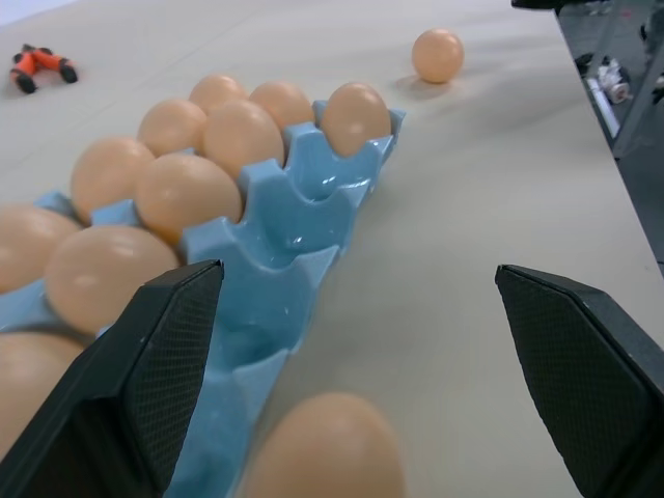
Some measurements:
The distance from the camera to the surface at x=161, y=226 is 0.160 meters.
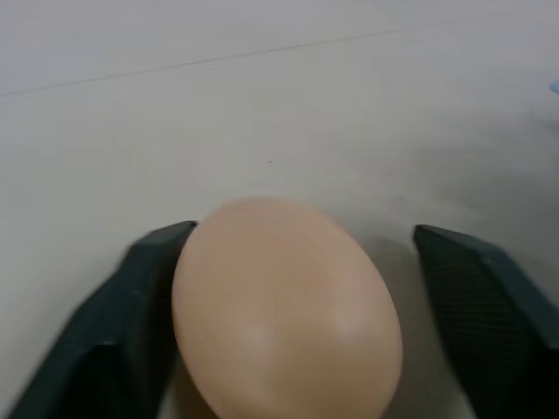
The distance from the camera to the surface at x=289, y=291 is 0.067 meters.
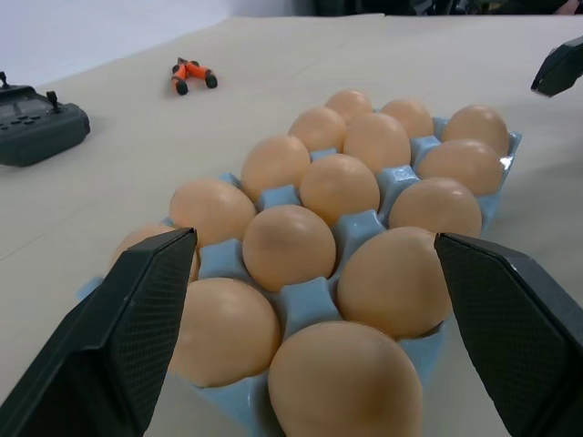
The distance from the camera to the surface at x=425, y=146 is 0.207 meters.
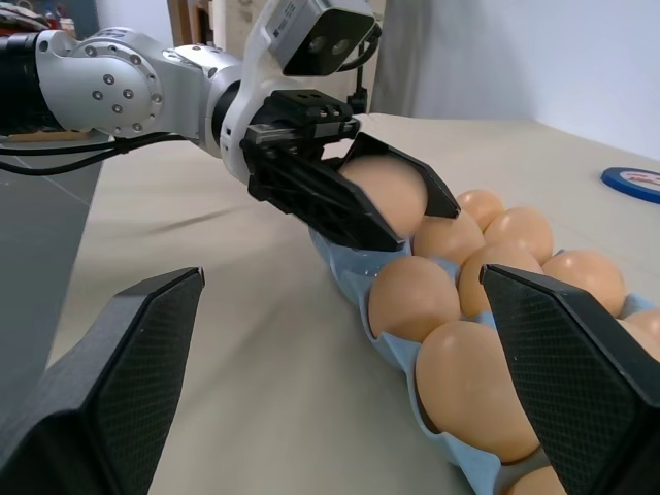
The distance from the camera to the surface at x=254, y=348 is 0.203 meters.
